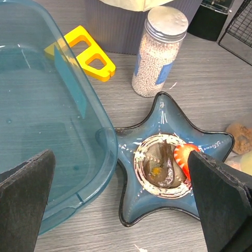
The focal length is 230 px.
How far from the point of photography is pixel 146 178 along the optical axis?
34.6cm

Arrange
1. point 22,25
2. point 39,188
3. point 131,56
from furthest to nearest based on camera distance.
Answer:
point 131,56 > point 22,25 > point 39,188

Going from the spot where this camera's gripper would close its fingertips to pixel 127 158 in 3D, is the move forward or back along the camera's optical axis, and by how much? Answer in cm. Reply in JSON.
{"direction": "forward", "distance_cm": 20.5}

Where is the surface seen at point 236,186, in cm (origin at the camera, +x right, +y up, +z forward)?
(4.3, -2.3, 8.7)

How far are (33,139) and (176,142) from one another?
23.0cm

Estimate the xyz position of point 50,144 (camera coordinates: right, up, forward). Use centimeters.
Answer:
(-11.9, -2.9, 36.1)

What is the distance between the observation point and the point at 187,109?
1.388ft

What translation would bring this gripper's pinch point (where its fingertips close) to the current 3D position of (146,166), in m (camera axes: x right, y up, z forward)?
(0.033, -0.045, 0.204)

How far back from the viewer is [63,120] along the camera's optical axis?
14.96 inches

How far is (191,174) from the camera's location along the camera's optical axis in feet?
0.469

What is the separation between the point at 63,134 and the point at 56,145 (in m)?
0.021

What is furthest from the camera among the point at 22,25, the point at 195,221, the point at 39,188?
the point at 22,25

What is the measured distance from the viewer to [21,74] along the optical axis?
16.02 inches

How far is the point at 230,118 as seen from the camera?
42.7 cm

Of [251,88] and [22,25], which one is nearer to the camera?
[22,25]

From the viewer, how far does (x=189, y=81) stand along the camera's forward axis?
45.2cm

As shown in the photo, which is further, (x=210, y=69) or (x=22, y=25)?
(x=210, y=69)

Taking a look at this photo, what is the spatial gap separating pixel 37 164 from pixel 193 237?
291 millimetres

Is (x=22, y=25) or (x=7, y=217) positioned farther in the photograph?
(x=22, y=25)

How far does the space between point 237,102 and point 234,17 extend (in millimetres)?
193

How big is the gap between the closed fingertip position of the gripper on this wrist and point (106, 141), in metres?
0.141

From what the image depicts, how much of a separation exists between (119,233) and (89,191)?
0.104 meters

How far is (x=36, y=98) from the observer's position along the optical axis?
1.285 ft

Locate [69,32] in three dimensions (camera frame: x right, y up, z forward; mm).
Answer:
(-111, 184, 448)

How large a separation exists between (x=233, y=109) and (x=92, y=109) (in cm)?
28.5

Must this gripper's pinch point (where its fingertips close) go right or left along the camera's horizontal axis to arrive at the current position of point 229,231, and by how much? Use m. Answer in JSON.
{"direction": "right", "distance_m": 0.044}

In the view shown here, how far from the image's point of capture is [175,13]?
1.008 feet
